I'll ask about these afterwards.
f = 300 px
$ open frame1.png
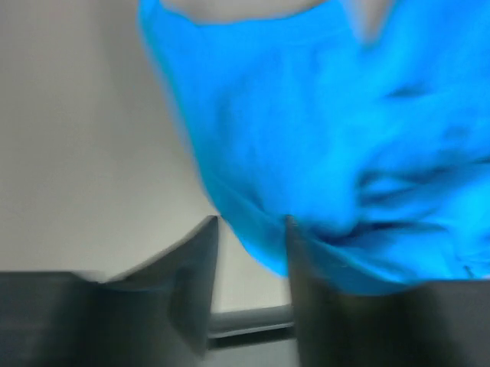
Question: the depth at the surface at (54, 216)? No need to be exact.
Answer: I'd estimate 19 cm.

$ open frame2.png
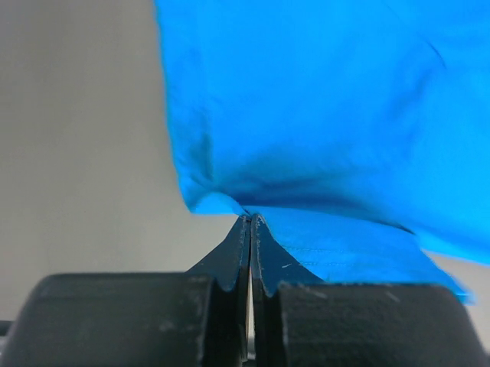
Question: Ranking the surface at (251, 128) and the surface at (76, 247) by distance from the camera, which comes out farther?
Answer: That's the surface at (76, 247).

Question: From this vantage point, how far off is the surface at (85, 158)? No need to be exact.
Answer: 24 cm, roughly.

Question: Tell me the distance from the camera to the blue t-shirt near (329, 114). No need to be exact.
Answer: Somewhere near 23 cm.

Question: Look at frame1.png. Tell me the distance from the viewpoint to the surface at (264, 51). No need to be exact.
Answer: The camera is 19 cm from the surface at (264, 51).

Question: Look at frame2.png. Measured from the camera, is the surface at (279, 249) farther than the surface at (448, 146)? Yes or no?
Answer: no

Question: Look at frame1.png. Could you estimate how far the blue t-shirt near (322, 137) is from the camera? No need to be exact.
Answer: 22 cm from the camera.

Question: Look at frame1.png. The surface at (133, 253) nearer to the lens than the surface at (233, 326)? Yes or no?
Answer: yes

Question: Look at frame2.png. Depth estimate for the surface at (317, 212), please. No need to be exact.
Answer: I'd say 25 cm.

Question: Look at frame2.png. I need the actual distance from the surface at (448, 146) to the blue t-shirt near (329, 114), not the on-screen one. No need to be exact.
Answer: It comes to 10 cm.

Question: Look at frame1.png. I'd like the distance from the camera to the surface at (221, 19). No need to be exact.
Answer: Its depth is about 18 cm.

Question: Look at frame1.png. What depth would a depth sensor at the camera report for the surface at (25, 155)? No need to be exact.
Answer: It's about 18 cm away.

